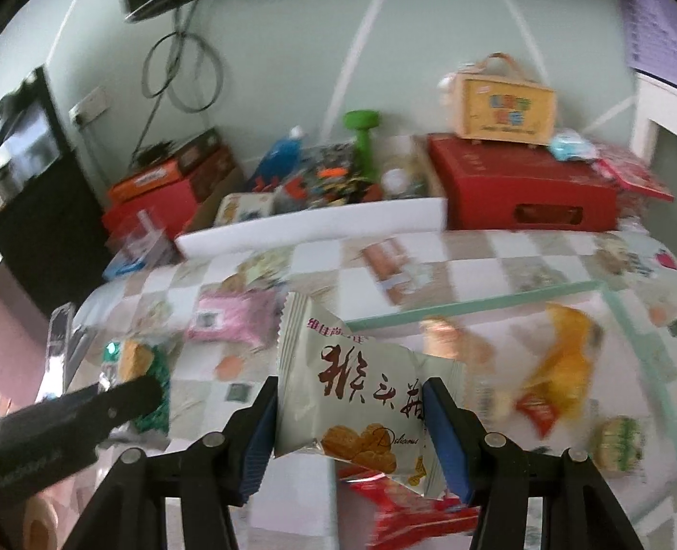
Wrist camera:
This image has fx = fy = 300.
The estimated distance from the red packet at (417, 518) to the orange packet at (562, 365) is 6.0in.
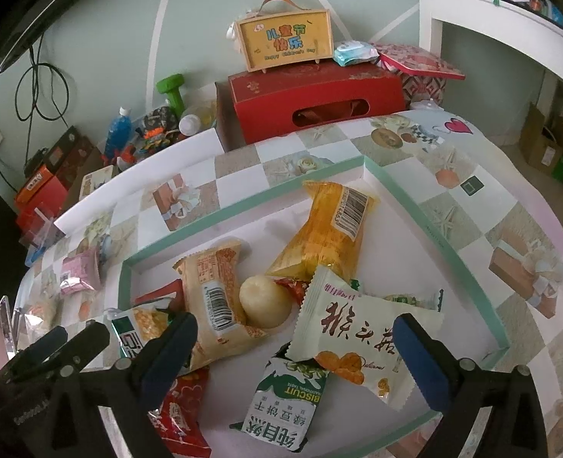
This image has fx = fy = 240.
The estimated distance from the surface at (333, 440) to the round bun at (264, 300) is 4.7in.
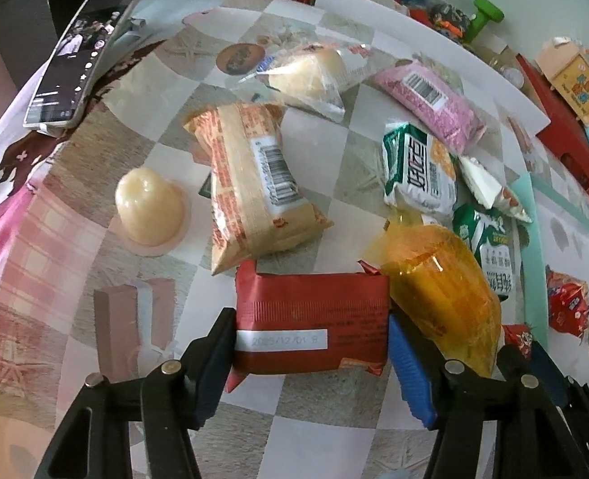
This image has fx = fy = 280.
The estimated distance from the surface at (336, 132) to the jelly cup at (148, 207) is 5.6in.
